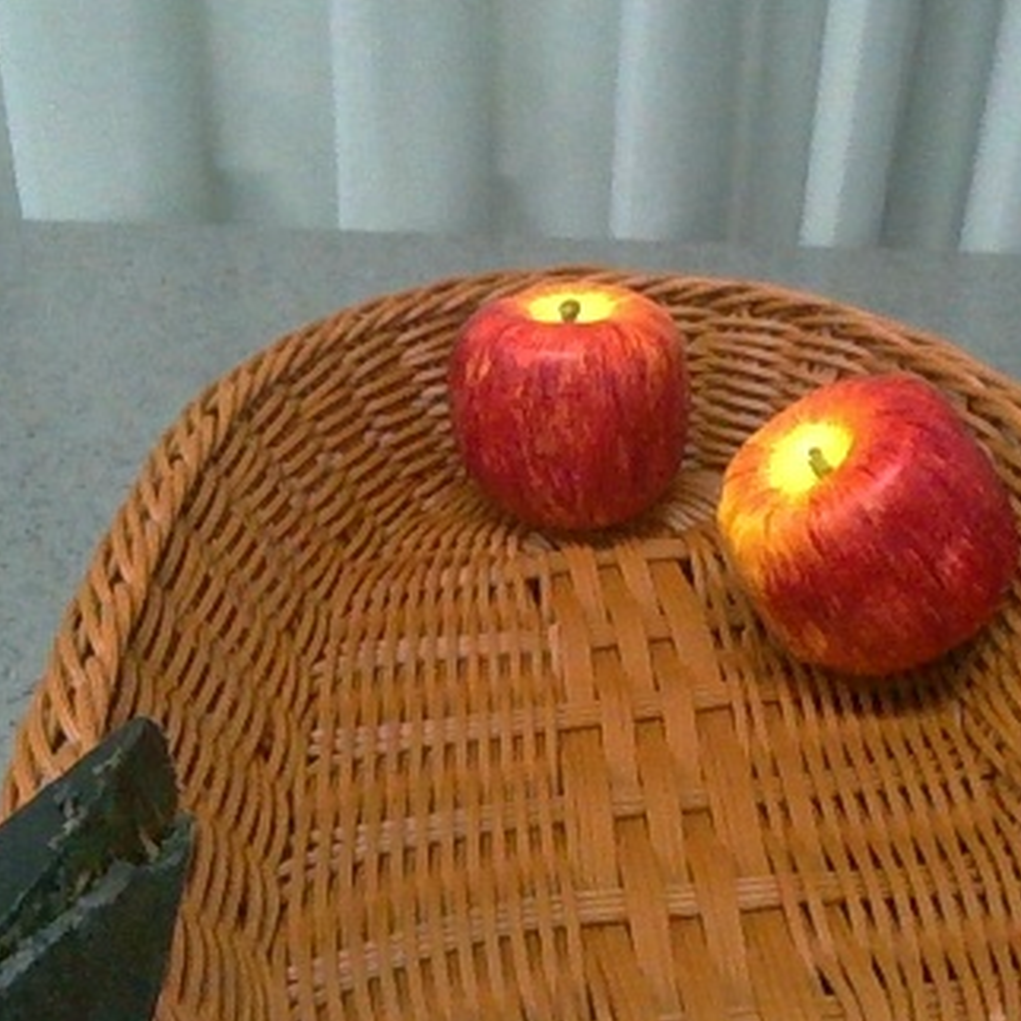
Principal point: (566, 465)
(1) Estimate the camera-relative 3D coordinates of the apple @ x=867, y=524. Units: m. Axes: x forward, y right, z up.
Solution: (0.282, 0.067, -0.013)
